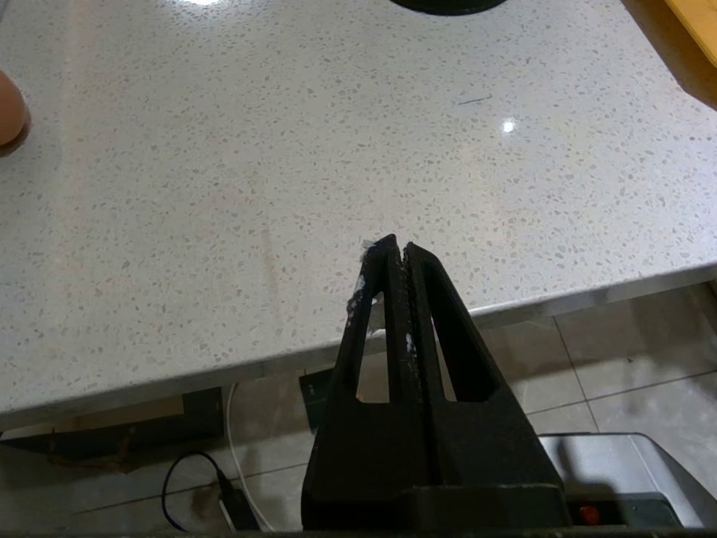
Can you tell how far the surface at (319, 194) is from the camera? [millimeters] Answer in a sentence.
It's about 319 mm away.
Camera-wise, the surface at (48, 433) or the surface at (128, 95), which is closer? Tell me briefly.
The surface at (128, 95), I think.
Camera distance of the surface at (647, 212)? [millimeters] Tell me briefly.
Maybe 313 mm.
